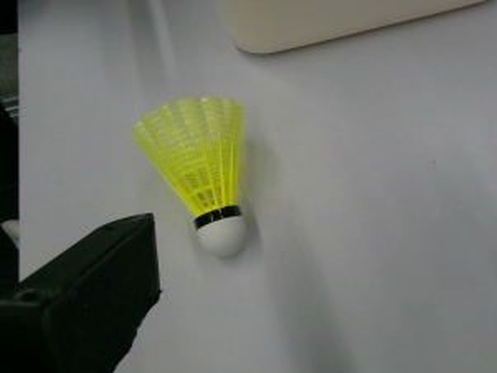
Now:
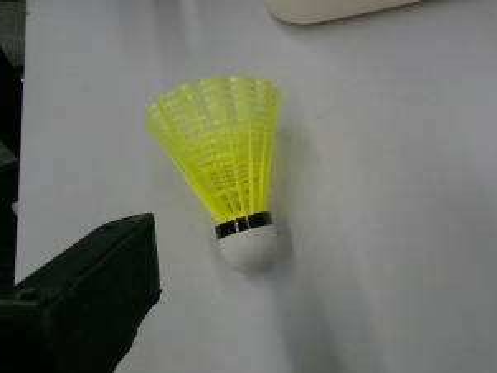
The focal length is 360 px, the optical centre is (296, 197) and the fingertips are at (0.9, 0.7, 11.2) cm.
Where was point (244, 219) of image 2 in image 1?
[217, 211]
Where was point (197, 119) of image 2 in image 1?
[176, 132]
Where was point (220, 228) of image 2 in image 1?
[197, 220]
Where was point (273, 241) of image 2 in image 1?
[243, 230]
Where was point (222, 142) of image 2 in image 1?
[197, 150]
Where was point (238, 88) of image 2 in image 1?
[208, 106]
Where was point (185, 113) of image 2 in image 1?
[166, 127]
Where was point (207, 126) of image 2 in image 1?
[184, 137]
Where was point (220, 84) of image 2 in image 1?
[194, 104]
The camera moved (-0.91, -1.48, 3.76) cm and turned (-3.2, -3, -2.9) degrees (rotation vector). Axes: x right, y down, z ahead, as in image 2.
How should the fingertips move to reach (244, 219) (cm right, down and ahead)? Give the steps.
Same point in image 1: (217, 211)
Lens distortion: small
Corrected for the turn = (217, 211) rotated by (3.2, 3, 2.9) degrees = (236, 187)
Shift in y = 187 − 219 = -32 px
Pixels from centre = 187 − 197 = -10 px
Depth = (focal length × move down − pixels from centre × move ahead) ÷ shift = (360 × (-1.48) − (-10) × 3.76) ÷ (-32) = (-532.8 − (-37.6)) ÷ (-32) = -495.2 ÷ (-32) = 15.5 cm
Right of the camera = (x − centre x) × depth ÷ focal length = (244 − 296) × 15.5 ÷ 360 = -2.2 cm
Down from the camera = (y − centre y) × depth ÷ focal length = (219 − 197) × 15.5 ÷ 360 = 0.9 cm
Offset = (right, down, depth) − fingertips = (-2.2, 0.9, 15.5) − (0.9, 0.7, 11.2) = (-3.1, 0.2, 4.3) cm
Between the fingers? no
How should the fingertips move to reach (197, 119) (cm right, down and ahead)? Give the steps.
Same point in image 1: (176, 132)
Lens distortion: small, but the point shifts too little to triangulate reliably
Depth by eye ≈ 14.7 cm
Right of the camera = (x − centre x) × depth ÷ focal length = (197 − 296) × 14.7 ÷ 360 = -4.0 cm
Down from the camera = (y − centre y) × depth ÷ focal length = (119 − 197) × 14.7 ÷ 360 = -3.2 cm
Offset = (right, down, depth) − fingertips = (-4.0, -3.2, 14.7) − (0.9, 0.7, 11.2) = (-4.9, -3.9, 3.5) cm
Between the fingers? no
